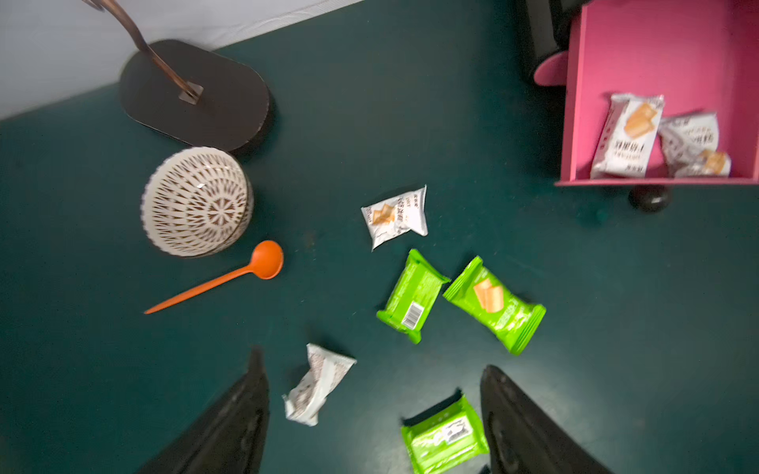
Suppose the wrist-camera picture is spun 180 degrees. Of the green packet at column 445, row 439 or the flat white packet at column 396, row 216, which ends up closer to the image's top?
the green packet
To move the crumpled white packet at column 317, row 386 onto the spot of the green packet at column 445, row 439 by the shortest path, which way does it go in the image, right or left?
right
